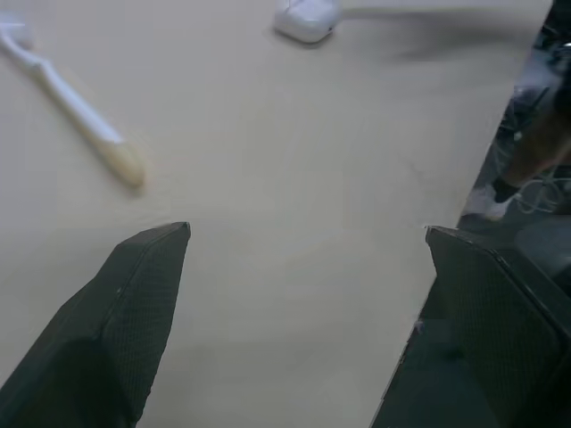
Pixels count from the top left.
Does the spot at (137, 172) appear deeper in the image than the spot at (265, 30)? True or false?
False
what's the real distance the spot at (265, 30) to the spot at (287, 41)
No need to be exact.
2 cm
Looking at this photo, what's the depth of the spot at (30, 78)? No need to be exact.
21 cm
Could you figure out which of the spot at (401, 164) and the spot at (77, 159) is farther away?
The spot at (401, 164)
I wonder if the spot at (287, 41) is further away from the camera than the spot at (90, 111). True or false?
True
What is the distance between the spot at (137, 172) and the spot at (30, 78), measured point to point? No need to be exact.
10 cm
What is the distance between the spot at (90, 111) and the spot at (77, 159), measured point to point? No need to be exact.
4 cm
